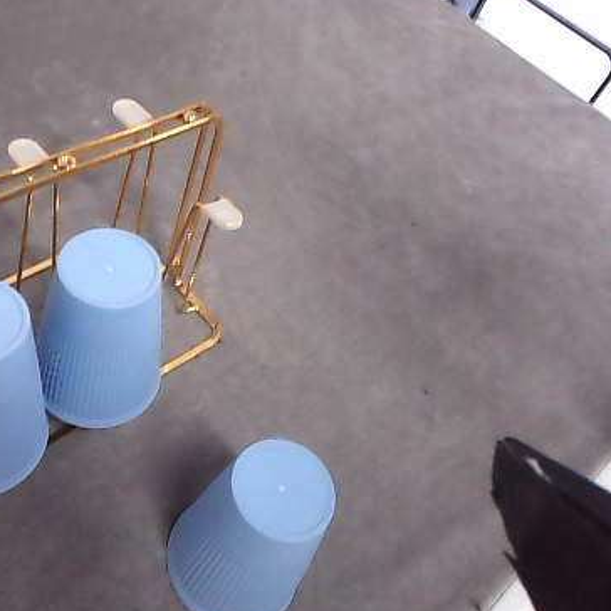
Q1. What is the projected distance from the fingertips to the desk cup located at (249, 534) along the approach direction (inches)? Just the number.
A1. 8.0

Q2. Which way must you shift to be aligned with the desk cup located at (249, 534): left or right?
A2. right

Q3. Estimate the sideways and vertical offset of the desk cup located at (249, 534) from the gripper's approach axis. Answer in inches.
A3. right: 0.7, then down: 7.0

